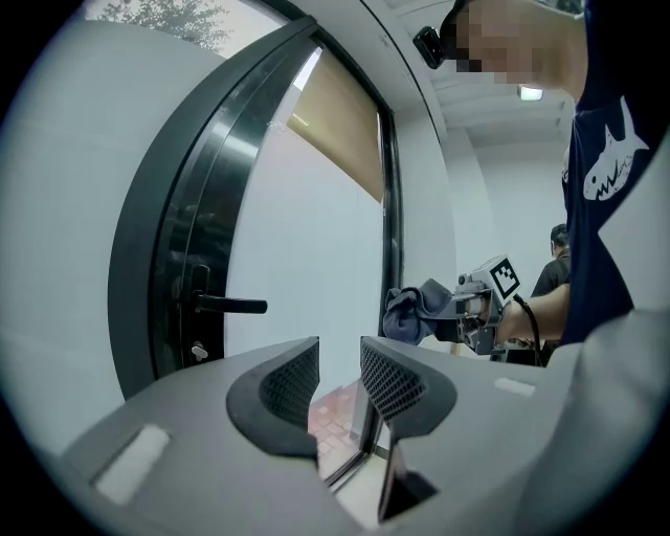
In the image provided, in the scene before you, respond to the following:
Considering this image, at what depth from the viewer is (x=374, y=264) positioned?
2.359 feet

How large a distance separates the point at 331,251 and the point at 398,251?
1.659ft

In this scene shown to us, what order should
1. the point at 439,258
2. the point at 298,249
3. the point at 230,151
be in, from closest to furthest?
the point at 230,151 → the point at 298,249 → the point at 439,258

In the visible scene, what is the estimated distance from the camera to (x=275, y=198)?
34.6 centimetres

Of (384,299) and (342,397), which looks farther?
(384,299)

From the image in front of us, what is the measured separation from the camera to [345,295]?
21.84 inches

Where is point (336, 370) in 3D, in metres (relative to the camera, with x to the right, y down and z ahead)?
(0.000, 0.385, 0.516)

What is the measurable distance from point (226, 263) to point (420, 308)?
0.336 meters

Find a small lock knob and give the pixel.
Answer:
[195, 352]

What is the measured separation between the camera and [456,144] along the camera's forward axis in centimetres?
104.2

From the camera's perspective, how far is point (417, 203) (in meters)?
0.829

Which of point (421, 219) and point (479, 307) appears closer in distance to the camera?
point (479, 307)

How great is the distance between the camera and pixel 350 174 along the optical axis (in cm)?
57.0

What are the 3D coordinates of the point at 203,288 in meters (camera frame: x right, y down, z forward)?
(-0.230, 0.041, 0.225)

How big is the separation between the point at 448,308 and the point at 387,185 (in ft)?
2.786

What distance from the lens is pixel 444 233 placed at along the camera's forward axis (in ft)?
2.401

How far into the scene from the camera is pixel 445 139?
1095 millimetres

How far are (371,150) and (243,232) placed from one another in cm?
75.9
